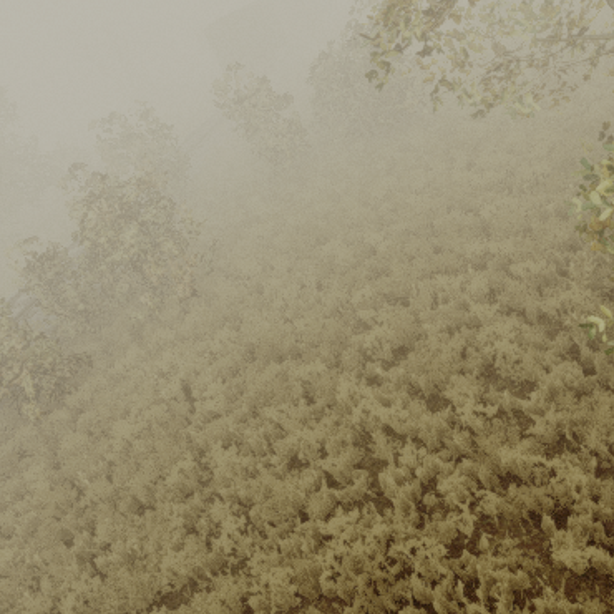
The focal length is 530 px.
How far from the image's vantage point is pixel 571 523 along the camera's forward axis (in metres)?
5.91

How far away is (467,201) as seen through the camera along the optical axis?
487 inches

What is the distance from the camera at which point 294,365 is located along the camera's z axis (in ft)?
32.7

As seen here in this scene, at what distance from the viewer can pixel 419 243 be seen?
11.3 m

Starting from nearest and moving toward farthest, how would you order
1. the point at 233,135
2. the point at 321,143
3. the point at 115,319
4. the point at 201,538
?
the point at 201,538
the point at 115,319
the point at 321,143
the point at 233,135

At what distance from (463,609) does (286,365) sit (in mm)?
5218

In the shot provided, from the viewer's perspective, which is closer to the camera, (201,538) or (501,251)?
(201,538)

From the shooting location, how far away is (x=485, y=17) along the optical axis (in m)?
8.32

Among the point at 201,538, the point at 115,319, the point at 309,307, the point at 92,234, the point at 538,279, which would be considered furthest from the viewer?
the point at 115,319

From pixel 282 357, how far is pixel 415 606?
5.58m

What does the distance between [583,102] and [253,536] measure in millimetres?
14062

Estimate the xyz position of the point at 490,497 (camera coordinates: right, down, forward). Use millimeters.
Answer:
(2216, 2258, 6436)

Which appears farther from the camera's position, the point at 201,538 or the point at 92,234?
the point at 92,234

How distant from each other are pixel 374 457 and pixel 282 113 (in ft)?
83.9

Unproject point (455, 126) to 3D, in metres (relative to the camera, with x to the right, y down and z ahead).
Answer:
(4.83, -5.85, 16.63)

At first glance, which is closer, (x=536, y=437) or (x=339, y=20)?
(x=536, y=437)

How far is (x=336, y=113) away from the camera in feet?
63.6

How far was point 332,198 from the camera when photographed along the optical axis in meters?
16.4

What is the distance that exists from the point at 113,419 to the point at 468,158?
11.1 metres

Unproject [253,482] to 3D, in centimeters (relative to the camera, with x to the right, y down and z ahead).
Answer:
(-78, 257, 810)

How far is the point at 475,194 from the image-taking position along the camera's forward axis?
1257 centimetres
